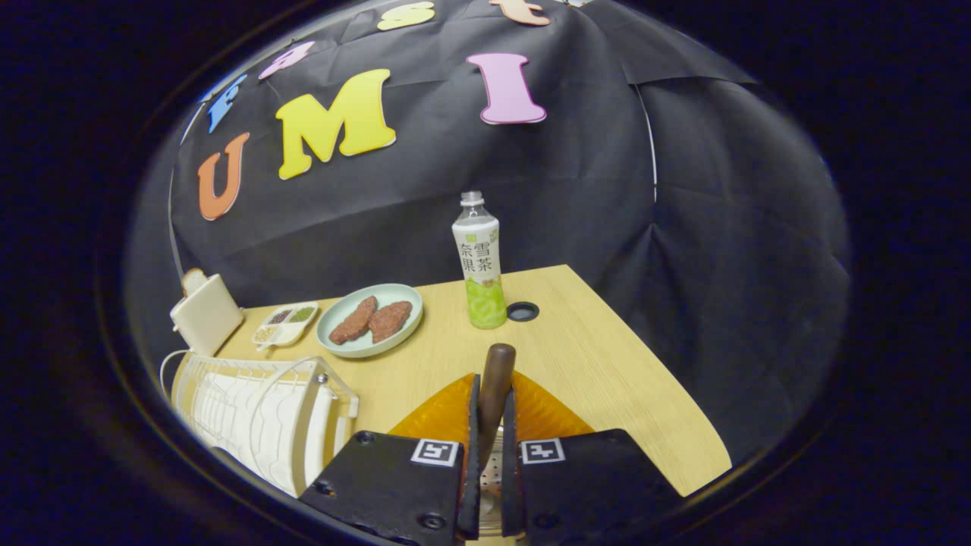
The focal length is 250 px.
[request] Would you mind estimating how wide the green drink bottle is? In centimeters, please.
[reply] 4.6
[request] What distance separates the table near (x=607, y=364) from the pale green plate near (x=334, y=334)? In centimeters, please.
[reply] 39.7
[request] Which sits in front relative to the camera, the table or the pale green plate?
[reply] table
